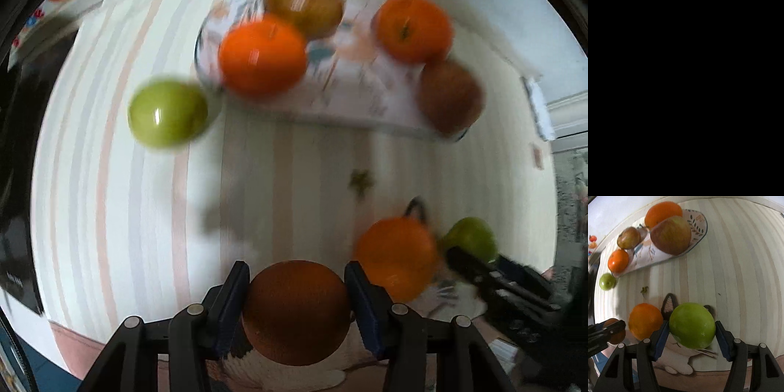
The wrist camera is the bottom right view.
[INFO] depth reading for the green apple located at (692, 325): 8.7 cm.
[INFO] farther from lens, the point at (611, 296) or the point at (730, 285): The point at (611, 296).
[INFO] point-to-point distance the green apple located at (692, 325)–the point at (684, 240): 11.4 cm.
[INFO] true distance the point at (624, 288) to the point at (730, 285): 24.0 cm.
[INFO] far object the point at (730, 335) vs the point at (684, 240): The point at (684, 240).
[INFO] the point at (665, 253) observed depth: 17.0 cm.
